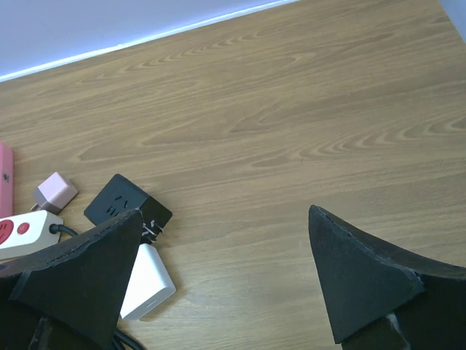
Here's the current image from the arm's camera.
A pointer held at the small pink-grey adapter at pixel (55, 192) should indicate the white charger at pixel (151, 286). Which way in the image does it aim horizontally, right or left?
right
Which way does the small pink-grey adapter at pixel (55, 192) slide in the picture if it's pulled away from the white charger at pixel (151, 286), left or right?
left
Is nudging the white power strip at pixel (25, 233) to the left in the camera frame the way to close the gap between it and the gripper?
no
